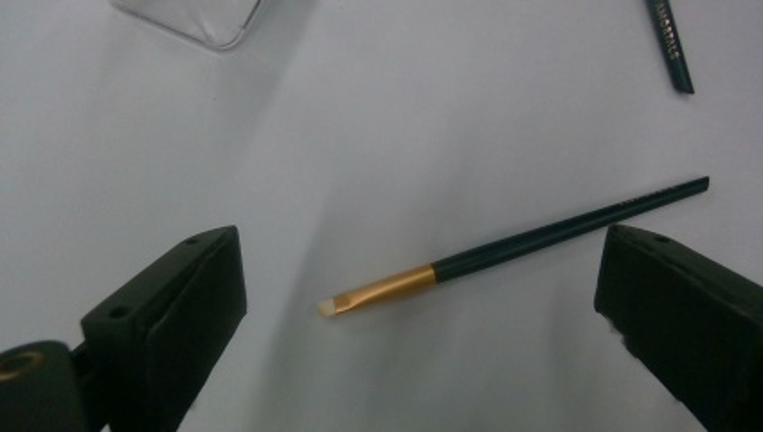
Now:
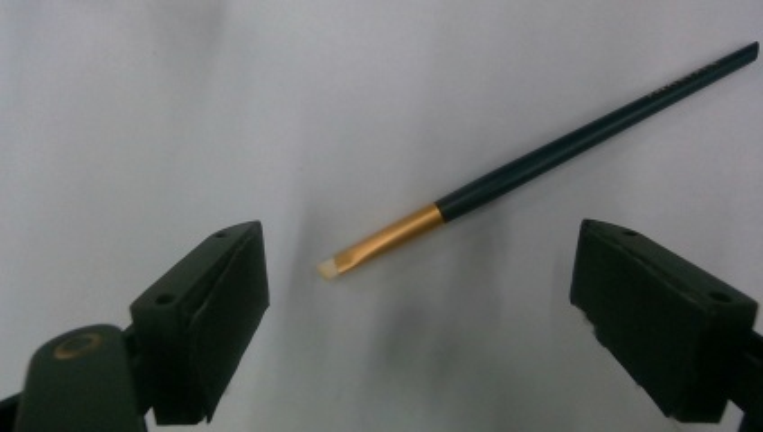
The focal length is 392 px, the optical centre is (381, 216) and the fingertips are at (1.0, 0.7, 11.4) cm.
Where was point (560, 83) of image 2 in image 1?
[550, 181]
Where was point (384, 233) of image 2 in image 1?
[382, 283]
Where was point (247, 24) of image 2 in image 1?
[298, 91]
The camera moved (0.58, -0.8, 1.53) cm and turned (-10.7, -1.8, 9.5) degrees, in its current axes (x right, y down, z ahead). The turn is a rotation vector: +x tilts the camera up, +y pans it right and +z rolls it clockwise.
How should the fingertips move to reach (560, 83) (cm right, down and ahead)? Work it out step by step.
Same point in image 1: (550, 181)
Lens distortion: small
With the camera's turn undone = (550, 181) rotated by (10.7, 1.8, -9.5) degrees = (557, 74)
Parallax in y = 74 - 83 = -9 px, too small to triangulate
Estimated depth ≈ 12.2 cm
Right of the camera = (x - centre x) · depth / focal length = (560 - 381) · 12.2 / 392 = 5.6 cm
Down from the camera = (y - centre y) · depth / focal length = (83 - 216) · 12.2 / 392 = -4.1 cm
From the fingertips = (right, down, depth) - fingertips = (5.6, -4.1, 12.2) - (1.0, 0.7, 11.4) = (4.6, -4.8, 0.8) cm
If I closed now, would that point be between the fingertips? no
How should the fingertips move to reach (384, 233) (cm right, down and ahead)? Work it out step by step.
Same point in image 1: (382, 283)
Lens distortion: small
With the camera's turn undone = (382, 283) rotated by (10.7, 1.8, -9.5) degrees = (399, 207)
Parallax in y = 207 - 233 = -26 px
Pixels from centre = 207 - 216 = -9 px
Depth = (focal length · move down - pixels from centre · move ahead) / parallax = (392 · (-0.8) - (-9) · 1.53) / (-26) = (-313.6 - (-13.77)) / (-26) = -299.83 / (-26) = 11.5 cm
Right of the camera = (x - centre x) · depth / focal length = (384 - 381) · 11.5 / 392 = 0.1 cm
Down from the camera = (y - centre y) · depth / focal length = (233 - 216) · 11.5 / 392 = 0.5 cm
From the fingertips = (right, down, depth) - fingertips = (0.1, 0.5, 11.5) - (1.0, 0.7, 11.4) = (-0.9, -0.2, 0.1) cm
If I closed now, would that point be between the fingertips? yes
